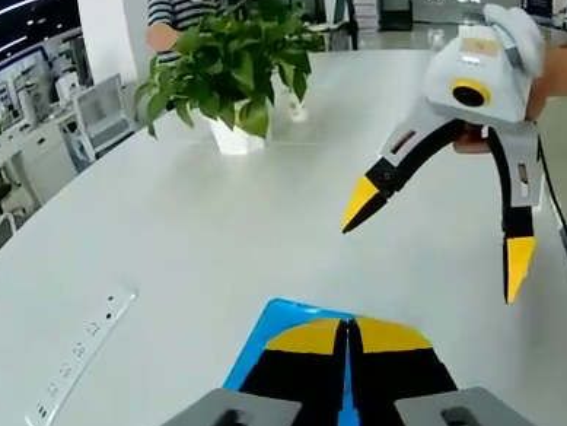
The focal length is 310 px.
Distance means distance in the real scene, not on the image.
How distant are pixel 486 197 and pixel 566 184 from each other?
5.649 feet

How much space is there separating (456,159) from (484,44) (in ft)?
1.369

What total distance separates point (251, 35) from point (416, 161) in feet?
1.418

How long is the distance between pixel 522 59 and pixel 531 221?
11.3 centimetres

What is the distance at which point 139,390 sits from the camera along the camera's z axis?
28.6 centimetres

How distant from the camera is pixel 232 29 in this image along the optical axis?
51.8cm

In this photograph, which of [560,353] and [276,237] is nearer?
[560,353]

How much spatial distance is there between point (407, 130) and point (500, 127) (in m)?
0.075

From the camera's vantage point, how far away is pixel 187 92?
531mm

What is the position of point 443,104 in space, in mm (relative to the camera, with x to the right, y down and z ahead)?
(113, -77, 189)

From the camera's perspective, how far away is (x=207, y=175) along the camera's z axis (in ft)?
2.096

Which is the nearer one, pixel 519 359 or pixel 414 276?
pixel 519 359

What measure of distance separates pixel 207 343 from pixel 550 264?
431mm

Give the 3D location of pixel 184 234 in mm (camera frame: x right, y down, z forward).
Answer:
(-166, 37, 496)

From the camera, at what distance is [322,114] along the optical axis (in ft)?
2.586

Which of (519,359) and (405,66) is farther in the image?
(405,66)

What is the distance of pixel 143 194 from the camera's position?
63.3 centimetres

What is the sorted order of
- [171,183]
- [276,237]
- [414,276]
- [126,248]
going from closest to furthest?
[414,276], [276,237], [126,248], [171,183]

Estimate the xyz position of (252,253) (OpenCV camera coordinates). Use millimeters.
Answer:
(-44, 57, 433)

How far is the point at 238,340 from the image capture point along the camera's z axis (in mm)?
326

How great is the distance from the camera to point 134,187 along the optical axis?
673 mm

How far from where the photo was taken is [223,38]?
20.36 inches

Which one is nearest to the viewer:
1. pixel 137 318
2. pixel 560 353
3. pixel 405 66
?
pixel 560 353
